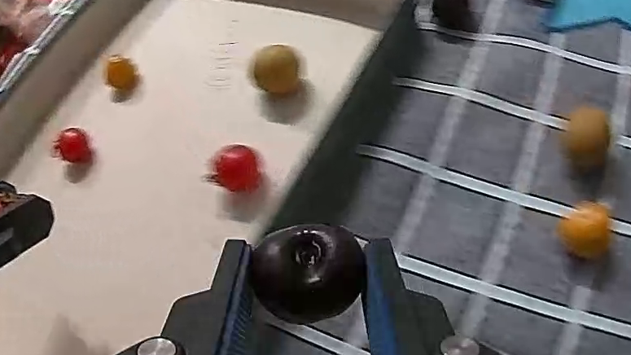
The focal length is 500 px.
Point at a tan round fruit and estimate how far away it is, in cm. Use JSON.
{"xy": [278, 68], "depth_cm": 24.2}
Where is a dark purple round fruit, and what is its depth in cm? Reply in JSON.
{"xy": [309, 270], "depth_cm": 10.9}
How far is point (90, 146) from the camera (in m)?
0.274
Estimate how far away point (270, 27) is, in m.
0.292
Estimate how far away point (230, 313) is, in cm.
8.9
